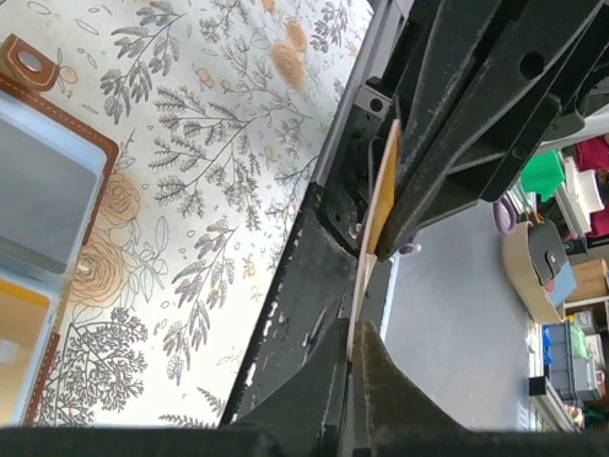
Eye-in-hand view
**Determine whether the spot at (322, 377) is positioned farther from the camera than the spot at (345, 119). True or false?**
false

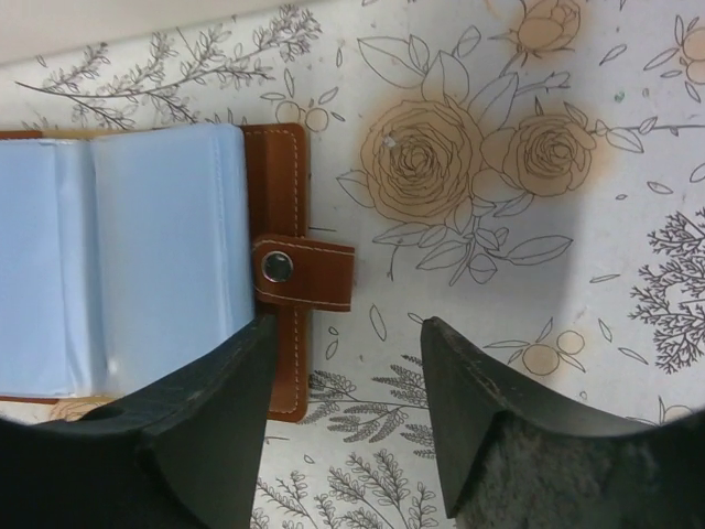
**Determine whether the spot at (3, 177) is positioned farther from the camera than the spot at (666, 165). True or false?**
true

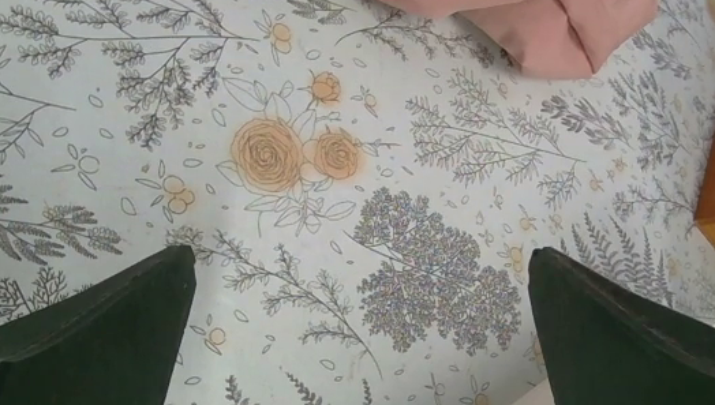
**Determine whether the spot at (311, 128) is positioned farther from the camera than the spot at (42, 243). True or false?**
true

